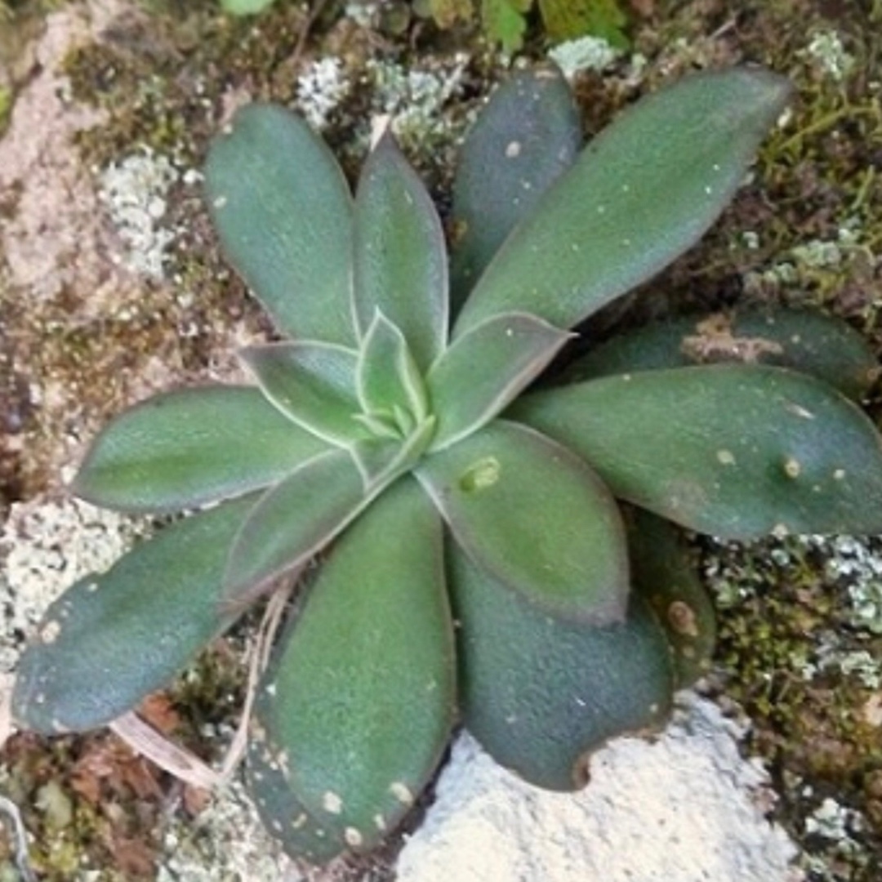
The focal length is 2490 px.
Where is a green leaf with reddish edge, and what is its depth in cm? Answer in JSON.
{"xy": [363, 679], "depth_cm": 36.9}
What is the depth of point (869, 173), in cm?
40.6
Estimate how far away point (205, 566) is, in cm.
39.1
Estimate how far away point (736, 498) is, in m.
0.363
